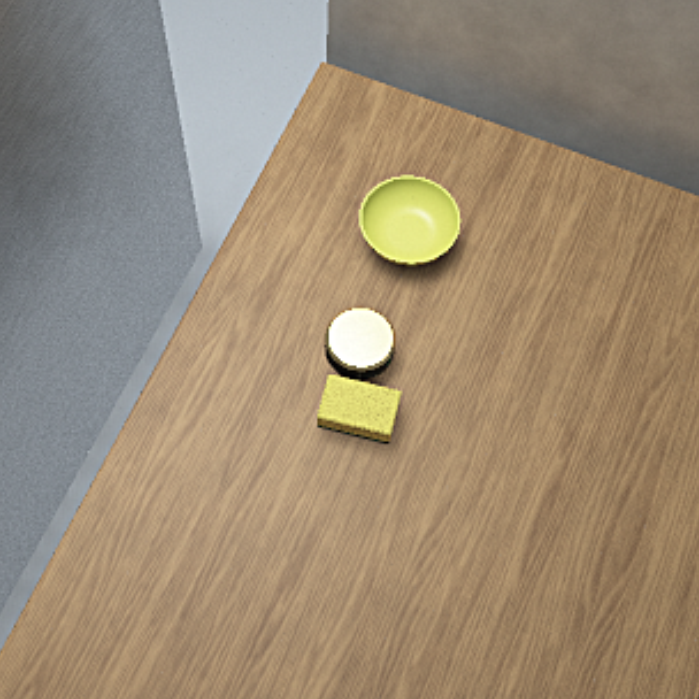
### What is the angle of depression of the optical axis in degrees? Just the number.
64

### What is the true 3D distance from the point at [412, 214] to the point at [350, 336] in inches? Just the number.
8

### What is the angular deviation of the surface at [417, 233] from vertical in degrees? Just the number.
90

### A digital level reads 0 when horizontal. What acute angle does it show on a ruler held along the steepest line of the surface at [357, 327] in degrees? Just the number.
0

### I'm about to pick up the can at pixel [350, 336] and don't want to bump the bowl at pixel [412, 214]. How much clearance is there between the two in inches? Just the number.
3

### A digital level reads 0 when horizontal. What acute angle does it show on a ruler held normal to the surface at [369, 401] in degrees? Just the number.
90

